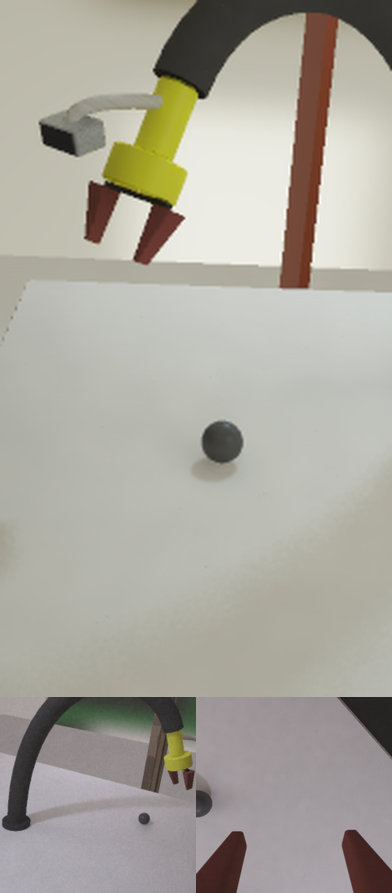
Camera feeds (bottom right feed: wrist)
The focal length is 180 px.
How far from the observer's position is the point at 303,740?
0.29m

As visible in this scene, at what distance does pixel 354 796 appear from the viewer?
0.34 metres

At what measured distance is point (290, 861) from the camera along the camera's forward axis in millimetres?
368

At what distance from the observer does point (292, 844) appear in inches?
13.95

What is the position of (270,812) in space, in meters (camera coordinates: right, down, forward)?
(-0.043, 0.031, 0.325)

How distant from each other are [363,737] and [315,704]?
0.326ft

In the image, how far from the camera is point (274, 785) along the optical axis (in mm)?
310

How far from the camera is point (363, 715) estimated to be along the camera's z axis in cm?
83.1

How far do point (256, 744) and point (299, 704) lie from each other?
90 mm

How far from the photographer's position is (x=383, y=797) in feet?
1.15

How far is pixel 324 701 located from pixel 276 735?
0.299ft

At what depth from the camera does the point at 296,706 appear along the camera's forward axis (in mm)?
275

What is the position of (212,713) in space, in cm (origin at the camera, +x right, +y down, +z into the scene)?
(-11.9, -12.0, 26.1)

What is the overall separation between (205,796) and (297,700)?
7.99 inches

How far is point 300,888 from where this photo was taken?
0.40m

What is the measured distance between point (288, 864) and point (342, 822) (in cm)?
14.1

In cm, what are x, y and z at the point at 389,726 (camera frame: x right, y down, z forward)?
(40.1, -28.9, 74.8)
